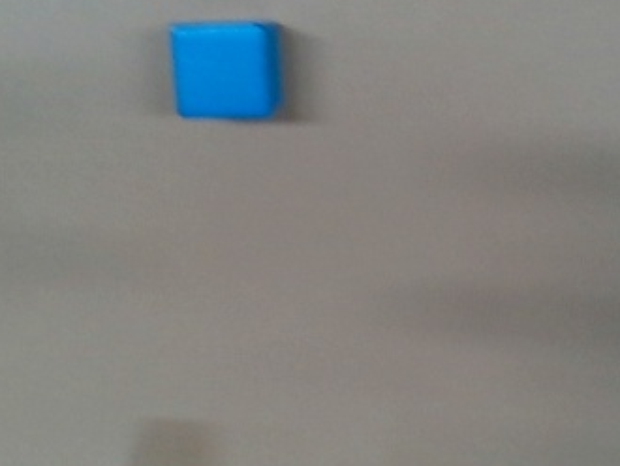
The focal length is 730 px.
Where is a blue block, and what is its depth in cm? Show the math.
Position in the image: (226, 62)
Edges: (173, 71), (279, 71)
Size in the image = 279 − 173 = 106 px
Real size ≈ 5.6 cm
Distance = focal length × real size / size in the image = 730 × 5.6 / 106 = 38.6 cm
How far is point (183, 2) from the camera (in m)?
0.42
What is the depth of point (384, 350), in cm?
48.8
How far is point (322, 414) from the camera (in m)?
0.51
